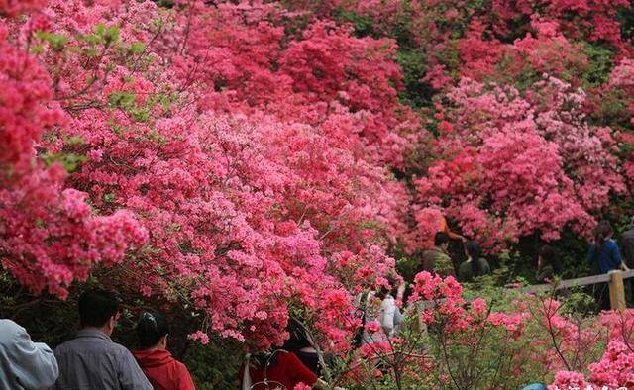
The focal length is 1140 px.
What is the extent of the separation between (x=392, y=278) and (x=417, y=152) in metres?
6.33

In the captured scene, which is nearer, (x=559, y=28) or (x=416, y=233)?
(x=416, y=233)

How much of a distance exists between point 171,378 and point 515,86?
12.7m

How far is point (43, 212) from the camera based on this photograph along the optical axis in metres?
3.59

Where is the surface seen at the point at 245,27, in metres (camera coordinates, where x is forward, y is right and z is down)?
(16.59, -1.04, -2.44)

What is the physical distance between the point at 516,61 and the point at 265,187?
407 inches

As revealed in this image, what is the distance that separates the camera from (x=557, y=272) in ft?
47.4

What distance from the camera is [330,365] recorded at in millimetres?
7270

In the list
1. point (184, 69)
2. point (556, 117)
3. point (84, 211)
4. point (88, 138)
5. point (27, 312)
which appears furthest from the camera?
point (556, 117)

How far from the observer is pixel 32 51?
3441 mm

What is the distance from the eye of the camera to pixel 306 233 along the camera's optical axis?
7.98 m

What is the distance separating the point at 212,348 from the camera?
26.6 ft

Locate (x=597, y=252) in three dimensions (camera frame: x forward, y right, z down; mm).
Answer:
(12492, 3073, 634)

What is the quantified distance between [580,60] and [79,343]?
1358 cm

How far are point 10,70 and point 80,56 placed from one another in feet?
11.6

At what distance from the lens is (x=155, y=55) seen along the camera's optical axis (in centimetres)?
689

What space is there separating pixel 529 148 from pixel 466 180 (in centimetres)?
95

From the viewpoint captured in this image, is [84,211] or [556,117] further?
[556,117]

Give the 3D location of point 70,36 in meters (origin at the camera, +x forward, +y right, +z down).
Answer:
(6.56, -1.41, -0.91)

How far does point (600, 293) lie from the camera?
11781 mm

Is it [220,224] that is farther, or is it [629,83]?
[629,83]

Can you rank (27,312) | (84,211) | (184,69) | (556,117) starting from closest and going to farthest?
1. (84,211)
2. (27,312)
3. (184,69)
4. (556,117)

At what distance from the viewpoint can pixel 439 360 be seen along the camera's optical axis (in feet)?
23.0
